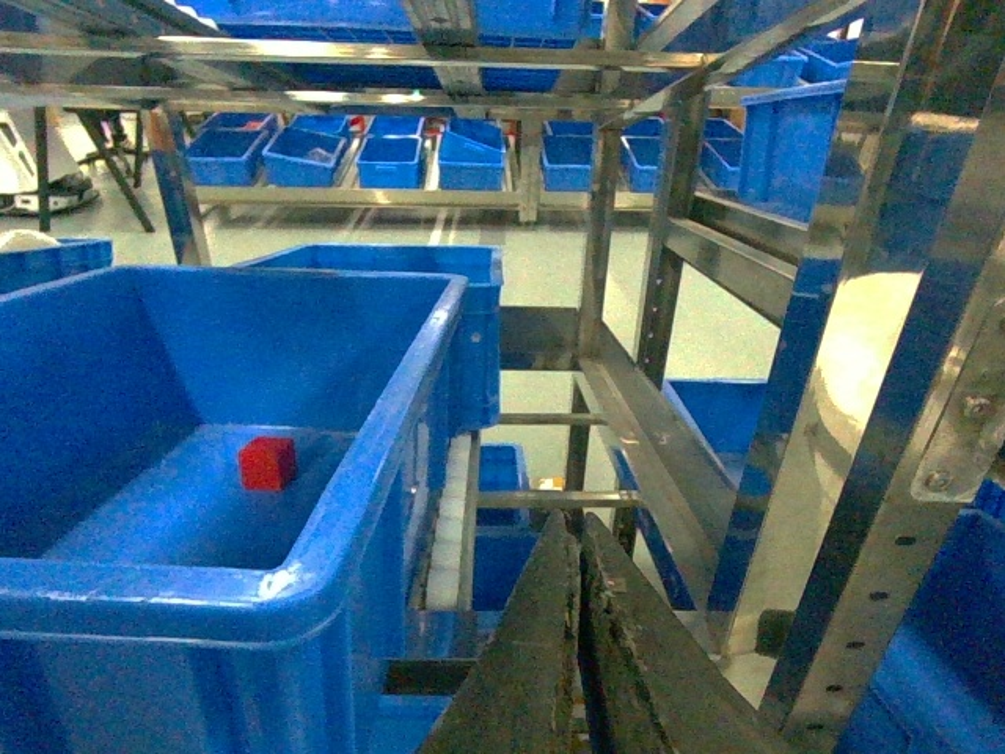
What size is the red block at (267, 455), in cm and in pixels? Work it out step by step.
Physical size ~ 4.7 cm
Opposite edges: (267, 437), (267, 490)
Apparent size = 490 - 437 = 53 px
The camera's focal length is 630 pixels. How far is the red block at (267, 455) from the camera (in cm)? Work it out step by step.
Distance from the camera = focal length * physical size / apparent size = 630 * 4.7 / 53 = 55.9 cm
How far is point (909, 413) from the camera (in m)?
0.346
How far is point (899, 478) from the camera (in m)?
0.366
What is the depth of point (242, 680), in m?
0.193
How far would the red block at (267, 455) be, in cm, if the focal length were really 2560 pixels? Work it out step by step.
Distance from the camera = focal length * physical size / apparent size = 2560 * 4.7 / 53 = 227.0 cm
